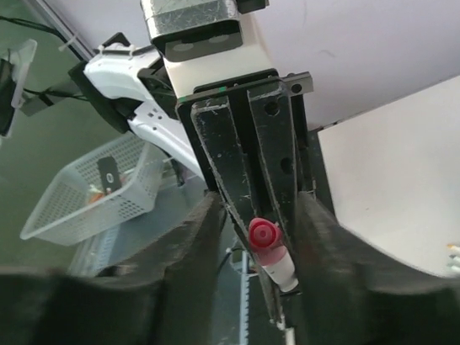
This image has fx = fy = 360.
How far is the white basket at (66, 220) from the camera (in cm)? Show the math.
Actual size ≈ 35.9 cm
Opposite edges: (24, 226), (163, 160)
Size in pixels = √((163 − 24)² + (226 − 160)²) = 154 px
Distance = focal length × actual size ÷ size in pixels = 360 × 35.9 ÷ 154 = 83.9 cm
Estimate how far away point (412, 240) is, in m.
0.492
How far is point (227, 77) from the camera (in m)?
0.205
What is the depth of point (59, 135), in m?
1.228
